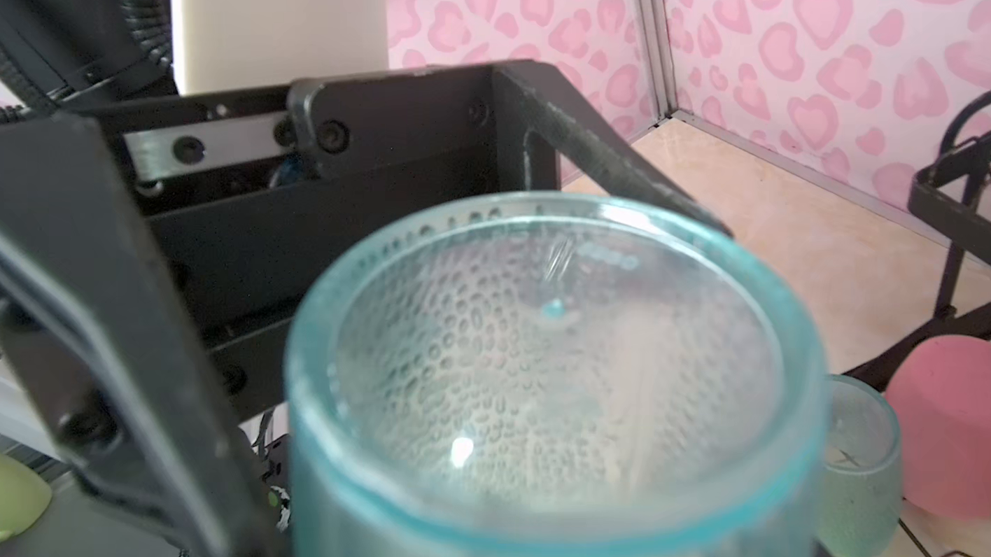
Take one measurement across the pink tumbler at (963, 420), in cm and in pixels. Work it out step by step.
Actual span ≈ 11.7 cm
Edge pixels: (963, 336), (963, 518)
Span in the image = 518 - 336 = 182 px
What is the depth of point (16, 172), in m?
0.065
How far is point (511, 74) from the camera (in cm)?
12.8
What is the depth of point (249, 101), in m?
0.105
